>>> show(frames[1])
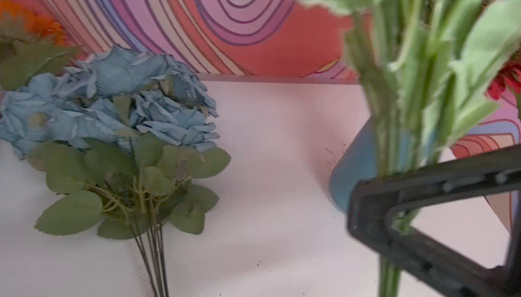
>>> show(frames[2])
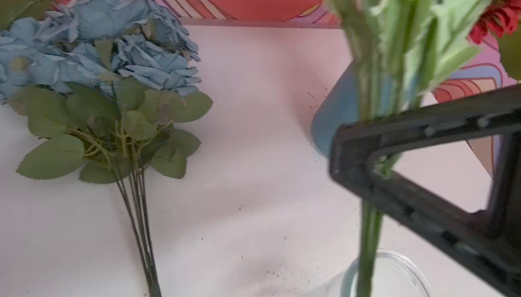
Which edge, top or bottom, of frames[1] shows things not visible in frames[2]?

top

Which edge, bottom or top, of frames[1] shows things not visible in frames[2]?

top

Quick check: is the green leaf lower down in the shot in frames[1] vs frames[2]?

yes

